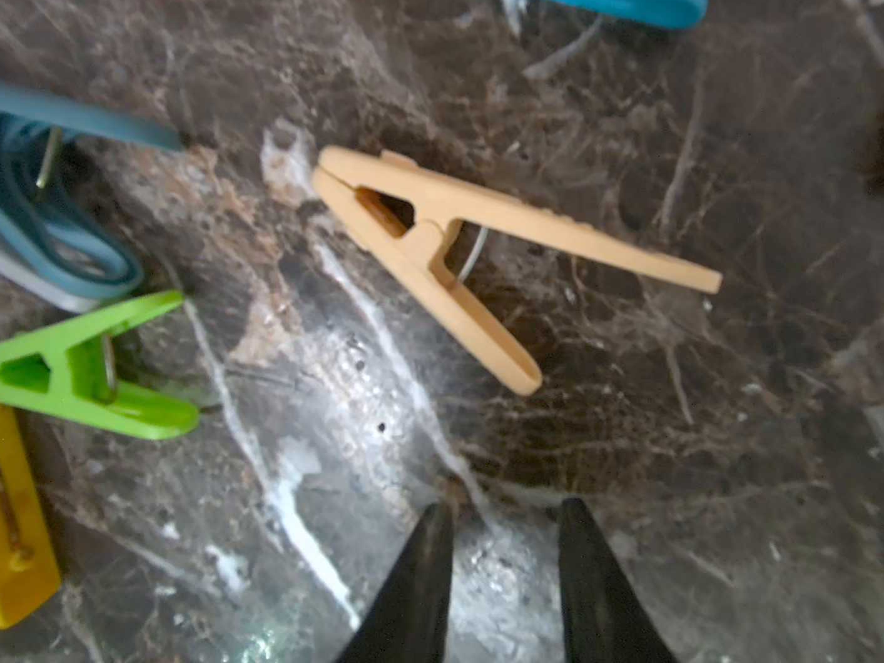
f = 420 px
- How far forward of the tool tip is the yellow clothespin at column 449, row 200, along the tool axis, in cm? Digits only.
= 1.5
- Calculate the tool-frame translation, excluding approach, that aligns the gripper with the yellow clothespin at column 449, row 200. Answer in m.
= left: 0.011, up: 0.066
